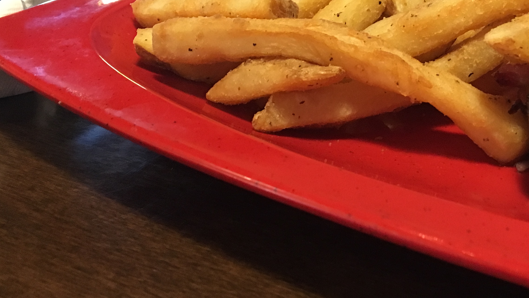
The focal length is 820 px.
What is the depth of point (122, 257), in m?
0.21
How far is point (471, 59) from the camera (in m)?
0.24
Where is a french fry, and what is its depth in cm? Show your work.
Position in the image: (355, 64)
Endpoints: (158, 25), (526, 123)
Size in pixels = √((526 − 158)² + (123 − 25)²) = 381 px
Real size ≈ 10.4 cm
Distance = focal length × real size / size in pixels = 820 × 10.4 / 381 = 22.4 cm
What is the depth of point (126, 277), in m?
0.20
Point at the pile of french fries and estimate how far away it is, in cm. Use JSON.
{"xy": [379, 35], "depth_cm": 23.5}
